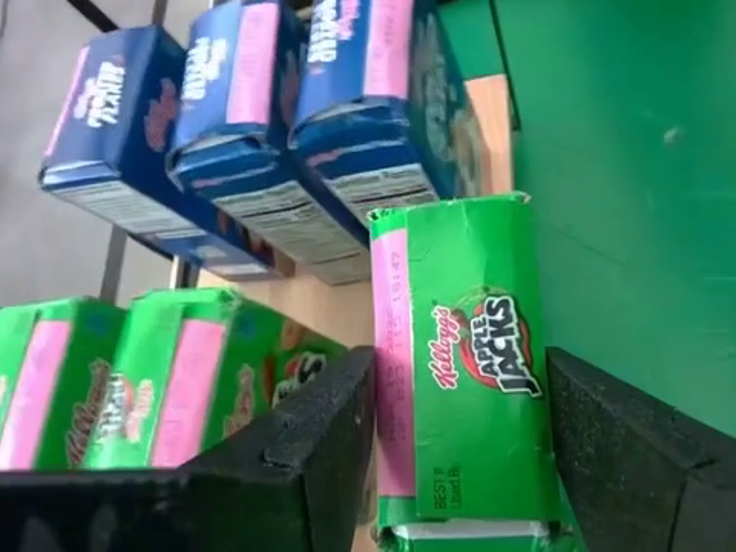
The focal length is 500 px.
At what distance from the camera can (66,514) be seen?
0.04 meters

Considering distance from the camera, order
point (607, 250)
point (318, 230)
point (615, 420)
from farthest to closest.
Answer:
point (607, 250) > point (318, 230) > point (615, 420)

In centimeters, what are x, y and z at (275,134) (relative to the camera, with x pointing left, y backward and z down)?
(3.0, -16.6, -4.6)

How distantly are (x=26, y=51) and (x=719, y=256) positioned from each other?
2.92m

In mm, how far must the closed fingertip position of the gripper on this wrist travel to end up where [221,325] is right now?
71

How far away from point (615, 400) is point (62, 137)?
0.698 feet

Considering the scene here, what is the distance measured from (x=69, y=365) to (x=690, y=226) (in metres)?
0.29

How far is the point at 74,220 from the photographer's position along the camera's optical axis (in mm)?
1838

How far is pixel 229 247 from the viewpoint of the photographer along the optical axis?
0.25 meters

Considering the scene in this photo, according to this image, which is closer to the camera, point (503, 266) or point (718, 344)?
point (503, 266)

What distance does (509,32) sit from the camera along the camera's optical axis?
0.34 meters

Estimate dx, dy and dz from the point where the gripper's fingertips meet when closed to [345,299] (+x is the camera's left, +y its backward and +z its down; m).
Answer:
(0.032, -0.163, -0.007)

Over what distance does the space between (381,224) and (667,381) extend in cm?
19.9

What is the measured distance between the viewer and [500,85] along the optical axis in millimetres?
276

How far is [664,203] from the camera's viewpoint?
262mm

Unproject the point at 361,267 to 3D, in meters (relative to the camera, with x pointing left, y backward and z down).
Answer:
(0.003, -0.250, -0.004)

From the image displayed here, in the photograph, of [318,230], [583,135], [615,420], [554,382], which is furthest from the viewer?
[583,135]

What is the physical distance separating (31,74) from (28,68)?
0.05m

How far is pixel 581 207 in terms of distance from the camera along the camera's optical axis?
0.919 ft

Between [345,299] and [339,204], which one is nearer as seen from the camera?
[339,204]

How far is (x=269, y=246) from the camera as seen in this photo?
10.58 inches

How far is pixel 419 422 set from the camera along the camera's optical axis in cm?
9.7

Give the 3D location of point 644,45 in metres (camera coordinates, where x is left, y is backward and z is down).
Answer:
(-0.175, -0.299, -0.147)

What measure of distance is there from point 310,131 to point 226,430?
3.60 inches

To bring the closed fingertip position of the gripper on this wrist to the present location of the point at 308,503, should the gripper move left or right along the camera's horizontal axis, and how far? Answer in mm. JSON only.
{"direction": "left", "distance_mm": 27}

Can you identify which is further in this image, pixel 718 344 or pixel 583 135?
pixel 583 135

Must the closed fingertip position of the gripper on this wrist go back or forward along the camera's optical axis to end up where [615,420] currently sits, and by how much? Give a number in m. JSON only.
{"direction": "back", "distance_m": 0.038}
